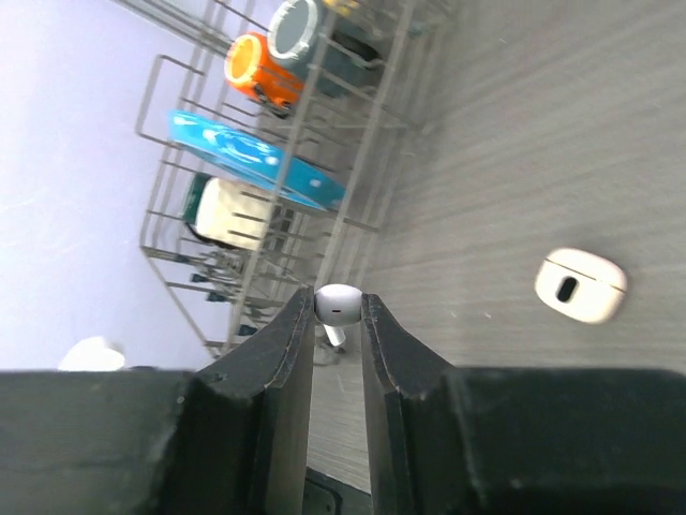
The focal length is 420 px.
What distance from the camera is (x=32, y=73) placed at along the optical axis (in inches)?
25.33

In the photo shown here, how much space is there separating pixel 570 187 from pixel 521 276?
0.077 m

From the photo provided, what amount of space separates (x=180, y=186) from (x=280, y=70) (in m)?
0.297

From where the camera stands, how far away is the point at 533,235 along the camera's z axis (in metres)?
0.333

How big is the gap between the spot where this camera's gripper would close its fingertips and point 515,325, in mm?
228

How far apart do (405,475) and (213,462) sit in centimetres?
3.2

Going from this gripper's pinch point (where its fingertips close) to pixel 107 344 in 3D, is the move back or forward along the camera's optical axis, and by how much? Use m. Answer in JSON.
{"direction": "forward", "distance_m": 0.061}

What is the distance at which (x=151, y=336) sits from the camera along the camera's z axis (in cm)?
70.9

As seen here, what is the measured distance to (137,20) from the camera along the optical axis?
0.749 m

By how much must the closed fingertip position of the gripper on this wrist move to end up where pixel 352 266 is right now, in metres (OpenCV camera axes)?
(0.012, -0.007, 0.350)

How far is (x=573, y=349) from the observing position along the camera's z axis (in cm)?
29.1

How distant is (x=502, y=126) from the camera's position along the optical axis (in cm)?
37.7

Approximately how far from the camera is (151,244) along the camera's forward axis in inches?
28.37

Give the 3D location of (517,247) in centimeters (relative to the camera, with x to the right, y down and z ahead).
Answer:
(14.1, -0.8, 34.1)

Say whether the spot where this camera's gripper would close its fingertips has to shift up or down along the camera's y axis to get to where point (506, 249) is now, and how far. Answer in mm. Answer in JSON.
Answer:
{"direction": "up", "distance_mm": 24}

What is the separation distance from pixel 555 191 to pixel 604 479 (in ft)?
1.107

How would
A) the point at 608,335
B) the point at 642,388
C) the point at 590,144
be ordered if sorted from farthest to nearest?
the point at 590,144 → the point at 608,335 → the point at 642,388

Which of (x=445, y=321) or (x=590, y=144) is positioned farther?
(x=445, y=321)

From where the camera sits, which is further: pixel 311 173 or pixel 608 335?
pixel 311 173

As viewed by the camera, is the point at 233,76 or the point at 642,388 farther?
the point at 233,76

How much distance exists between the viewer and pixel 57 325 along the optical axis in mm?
630

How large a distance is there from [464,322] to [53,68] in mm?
734

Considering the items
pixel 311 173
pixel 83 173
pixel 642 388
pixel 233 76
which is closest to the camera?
pixel 642 388

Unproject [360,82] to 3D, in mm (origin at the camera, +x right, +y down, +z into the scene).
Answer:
(19, -208, 498)

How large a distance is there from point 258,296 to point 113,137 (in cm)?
37.9

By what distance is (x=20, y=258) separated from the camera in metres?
0.612

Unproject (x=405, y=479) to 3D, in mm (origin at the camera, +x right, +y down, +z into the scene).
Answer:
(10, 35, 66)
